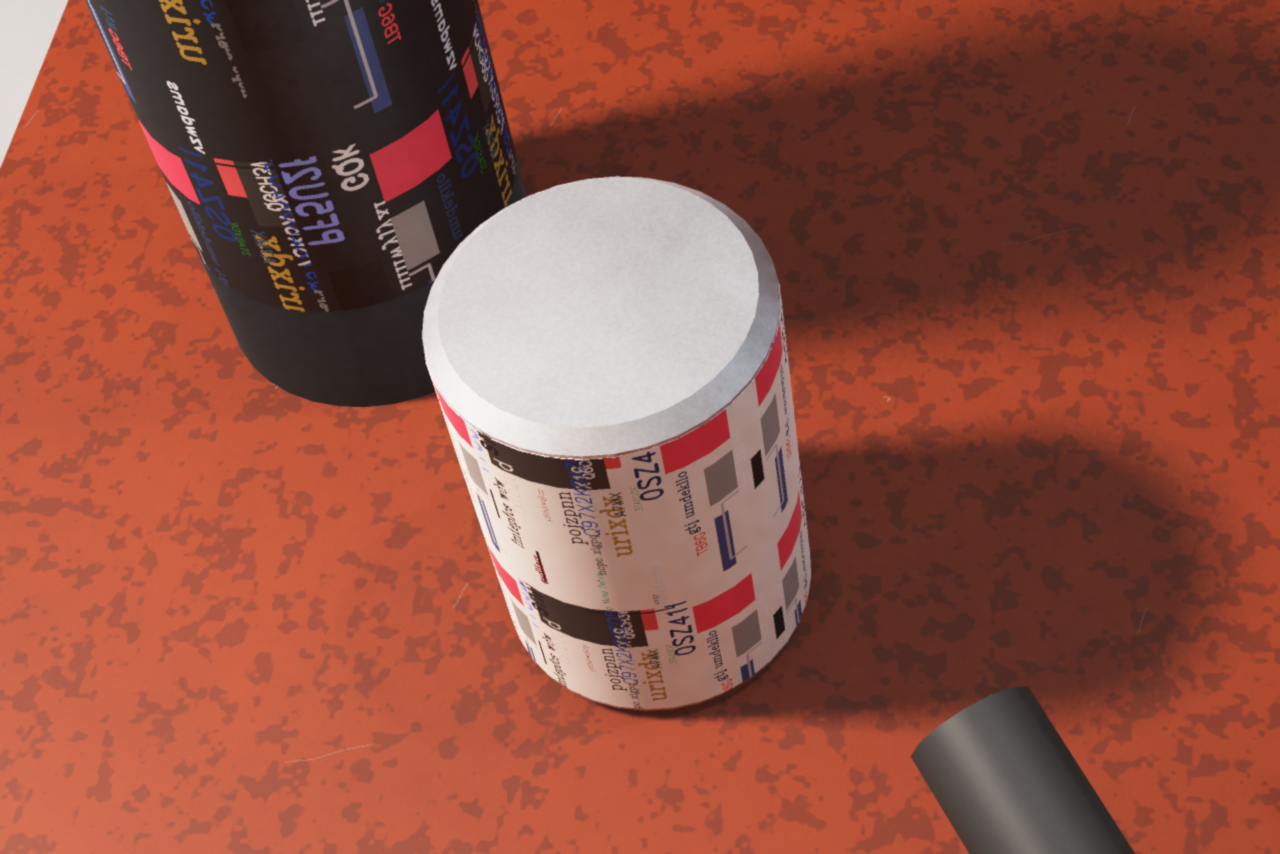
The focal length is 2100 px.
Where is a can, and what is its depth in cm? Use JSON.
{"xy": [627, 436], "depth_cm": 40.8}
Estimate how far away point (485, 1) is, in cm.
65.0
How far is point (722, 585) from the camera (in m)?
0.456
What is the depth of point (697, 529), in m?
0.435
